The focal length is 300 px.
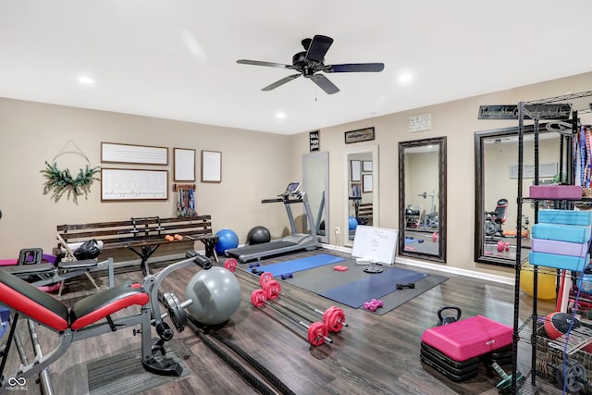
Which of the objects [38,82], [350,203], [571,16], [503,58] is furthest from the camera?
[350,203]

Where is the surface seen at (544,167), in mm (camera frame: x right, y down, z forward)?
(3725, -444, 4492)

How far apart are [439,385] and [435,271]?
2870 millimetres

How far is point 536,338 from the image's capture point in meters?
1.92

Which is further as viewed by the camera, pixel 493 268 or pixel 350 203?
pixel 350 203

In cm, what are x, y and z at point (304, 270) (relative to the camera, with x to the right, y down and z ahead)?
(14, 115, 473)

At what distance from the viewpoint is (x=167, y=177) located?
5496 mm

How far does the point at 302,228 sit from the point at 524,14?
5.65 metres

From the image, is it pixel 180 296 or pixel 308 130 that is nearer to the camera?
pixel 180 296

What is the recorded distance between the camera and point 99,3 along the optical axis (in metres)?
2.12

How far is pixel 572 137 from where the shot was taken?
243 centimetres

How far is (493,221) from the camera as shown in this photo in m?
5.01

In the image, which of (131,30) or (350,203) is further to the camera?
(350,203)

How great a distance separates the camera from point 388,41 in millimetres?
2697

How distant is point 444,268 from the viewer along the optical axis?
181 inches

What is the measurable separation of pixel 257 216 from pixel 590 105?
5.64 meters

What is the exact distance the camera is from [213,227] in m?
6.09

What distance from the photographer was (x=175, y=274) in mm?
4625

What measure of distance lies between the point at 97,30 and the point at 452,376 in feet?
12.3

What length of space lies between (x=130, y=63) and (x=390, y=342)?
3667 millimetres

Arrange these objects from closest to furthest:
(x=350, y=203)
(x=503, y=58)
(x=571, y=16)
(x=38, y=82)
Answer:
(x=571, y=16) → (x=503, y=58) → (x=38, y=82) → (x=350, y=203)

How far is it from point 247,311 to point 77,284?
108 inches

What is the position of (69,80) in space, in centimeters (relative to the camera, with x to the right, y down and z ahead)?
(-267, -139, 353)
